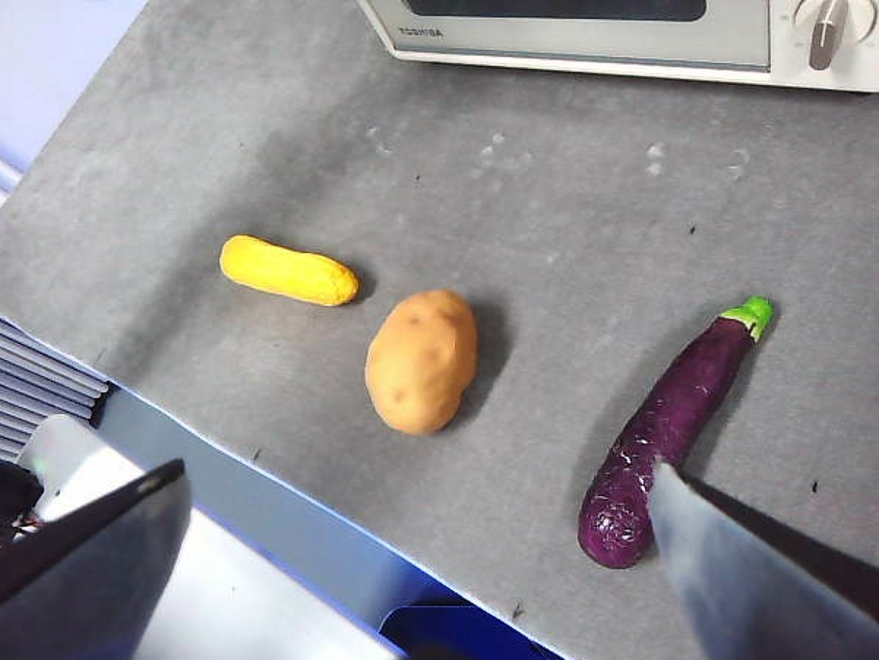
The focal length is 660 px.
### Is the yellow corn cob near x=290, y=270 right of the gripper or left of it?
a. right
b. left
b

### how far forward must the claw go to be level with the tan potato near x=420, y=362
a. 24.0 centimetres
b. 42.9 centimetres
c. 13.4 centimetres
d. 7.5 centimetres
a

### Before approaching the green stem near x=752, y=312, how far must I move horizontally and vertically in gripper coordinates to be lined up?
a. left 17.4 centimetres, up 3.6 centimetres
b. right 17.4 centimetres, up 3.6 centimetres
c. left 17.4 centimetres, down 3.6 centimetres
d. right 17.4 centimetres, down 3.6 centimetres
d

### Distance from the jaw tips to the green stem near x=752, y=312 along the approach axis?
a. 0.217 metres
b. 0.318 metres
a

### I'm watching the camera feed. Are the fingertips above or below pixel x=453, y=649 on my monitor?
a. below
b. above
b

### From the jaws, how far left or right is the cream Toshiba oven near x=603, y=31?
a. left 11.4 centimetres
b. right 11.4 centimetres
b

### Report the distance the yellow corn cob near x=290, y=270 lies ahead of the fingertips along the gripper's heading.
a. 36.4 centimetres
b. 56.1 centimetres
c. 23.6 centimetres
a

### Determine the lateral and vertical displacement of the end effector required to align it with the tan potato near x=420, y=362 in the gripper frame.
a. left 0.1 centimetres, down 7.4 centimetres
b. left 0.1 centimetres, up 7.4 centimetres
a

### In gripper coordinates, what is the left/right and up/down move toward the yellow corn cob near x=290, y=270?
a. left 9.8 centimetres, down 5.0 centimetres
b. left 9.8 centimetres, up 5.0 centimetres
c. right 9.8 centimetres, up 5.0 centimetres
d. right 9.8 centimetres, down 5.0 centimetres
a

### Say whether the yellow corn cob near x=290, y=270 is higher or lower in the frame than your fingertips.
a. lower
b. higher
b

